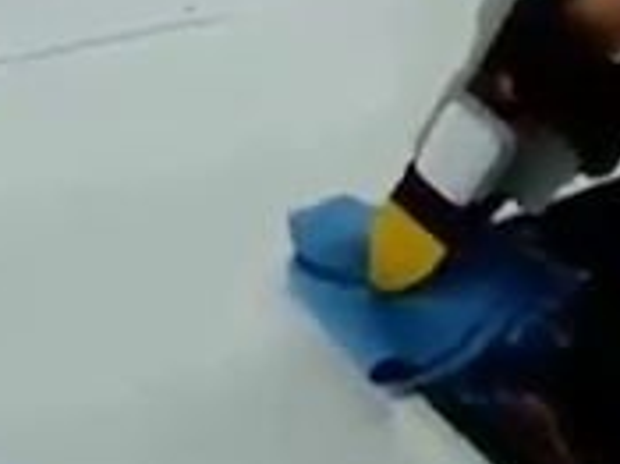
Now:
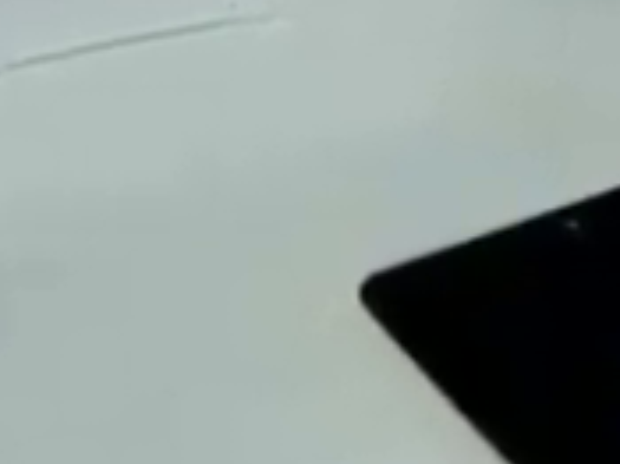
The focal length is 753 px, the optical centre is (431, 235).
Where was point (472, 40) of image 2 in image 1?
[432, 45]
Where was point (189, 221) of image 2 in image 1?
[156, 221]
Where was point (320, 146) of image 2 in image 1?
[284, 148]
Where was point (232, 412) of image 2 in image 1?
[205, 410]
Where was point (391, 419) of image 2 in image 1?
[364, 415]
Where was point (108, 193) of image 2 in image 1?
[73, 193]
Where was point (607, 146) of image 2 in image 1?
hidden
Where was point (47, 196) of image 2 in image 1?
[12, 196]
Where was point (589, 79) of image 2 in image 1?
hidden
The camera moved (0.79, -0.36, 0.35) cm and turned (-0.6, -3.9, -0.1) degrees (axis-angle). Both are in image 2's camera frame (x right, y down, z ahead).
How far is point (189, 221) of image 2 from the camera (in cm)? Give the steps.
Same point in image 1: (156, 221)
Lens distortion: too large to triangulate
Depth ≈ 35.3 cm
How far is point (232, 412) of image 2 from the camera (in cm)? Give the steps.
Same point in image 1: (205, 410)
Lens distortion: too large to triangulate
Depth ≈ 25.4 cm
